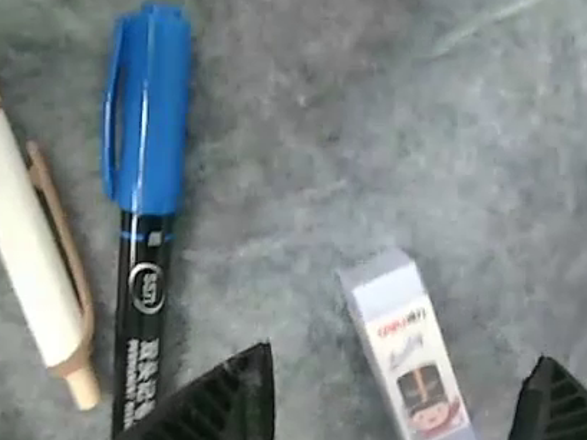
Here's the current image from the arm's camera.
Q1. If I'm looking through this camera, how far away is the spot at pixel (213, 305)? No need to be exact. Reply in plain English.
A1. Its depth is about 15 centimetres.

Q2. Depth of the spot at pixel (155, 367) from the viewer? No need to be exact. Reply in plain English.
A2. 15 centimetres or so.

Q3. I'd like the distance from the camera to the spot at pixel (198, 95). No need to be exact. Reply in plain English.
A3. Looks like 14 centimetres.

Q4. What's the z-distance of the spot at pixel (408, 115) from the camera? No need to be exact. Reply in plain English.
A4. The camera is 15 centimetres from the spot at pixel (408, 115).

Q5. is the spot at pixel (586, 78) closer than 20 centimetres to the camera
Write 1 for yes and 0 for no.
A5. 1

Q6. Say the depth of the spot at pixel (382, 26). No need to be exact. Reply in plain English.
A6. 14 centimetres, roughly.

Q7. Less than 20 centimetres from the camera: is that where the spot at pixel (579, 178) is? Write 1 for yes and 0 for no.
A7. 1

